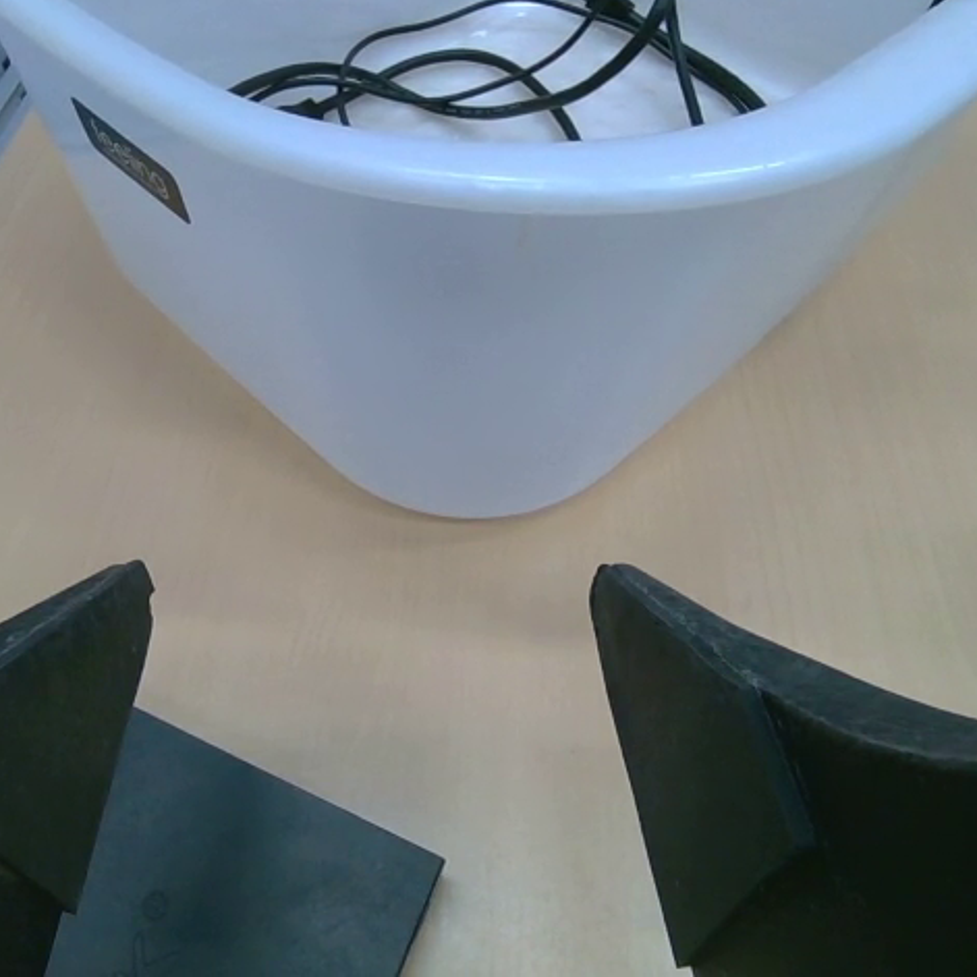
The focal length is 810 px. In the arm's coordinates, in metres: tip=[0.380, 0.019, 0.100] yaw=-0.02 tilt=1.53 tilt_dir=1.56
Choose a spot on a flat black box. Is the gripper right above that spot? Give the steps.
Flat black box: at (231, 874)
Where the gripper would land: (388, 737)
Gap right in the image ≈ -0.033 m
Gap up in the image ≈ -0.039 m
Image right, in the arm's axes = (cos(yaw), sin(yaw)) = (cos(-0.02), sin(-0.02)) = (1.000, -0.020)
Image up, in the arm's axes = (-sin(yaw), cos(yaw)) = (0.020, 1.000)
Move = gap right × image right + gap up × image up = -0.033 × (1.000, -0.020) + (-0.039) × (0.020, 1.000) = (-0.034, -0.038) m
New position = tip + move = (0.380, 0.019) + (-0.034, -0.038) = (0.346, -0.019) m
Distance to move = √((-0.034)² + (-0.038)²) = 0.051 m
Lined up (within 0.02 m)? 0.051 ≥ 0.02, so no
